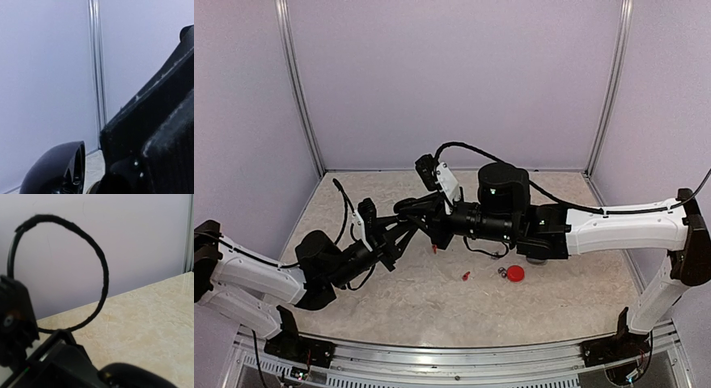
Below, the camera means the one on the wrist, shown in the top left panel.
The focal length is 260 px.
Estimate how far from the lens pixel (50, 32) is. A rough figure will do. Tell me briefly. Answer: It's roughly 789 mm from the lens.
How much distance separates the camera from pixel (8, 18)? A rough figure will do. Tell me briefly. Answer: It's 668 mm away.
is pixel (3, 88) closer than 420 mm to the camera Answer: no
For pixel (88, 27) and pixel (10, 102), how much farther from the camera is the first? A rough figure will do. Tell me briefly. Answer: I'd say 236 mm.
What depth does the camera see pixel (26, 80) at? A rough figure will do. Tell me briefly. Answer: It's 729 mm away.
